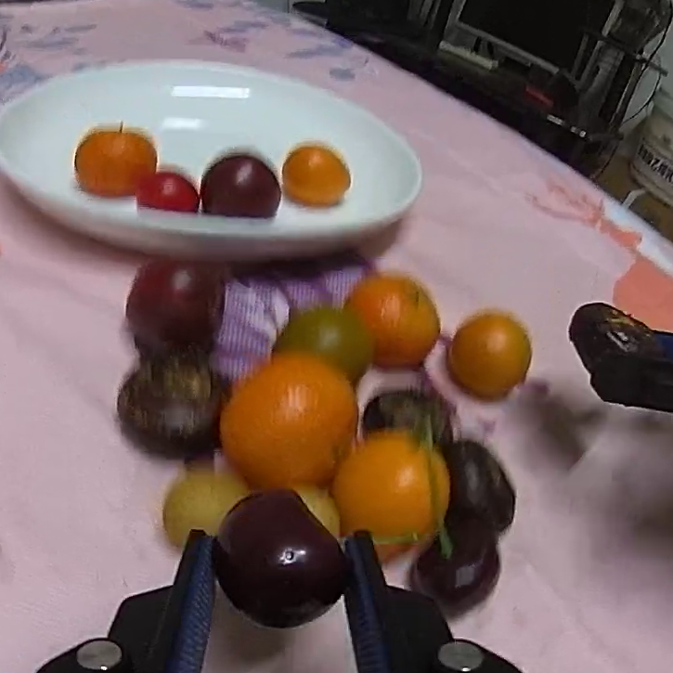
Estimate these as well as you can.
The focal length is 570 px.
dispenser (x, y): not in the image
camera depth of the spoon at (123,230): not in the image
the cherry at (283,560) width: 2.9 centimeters
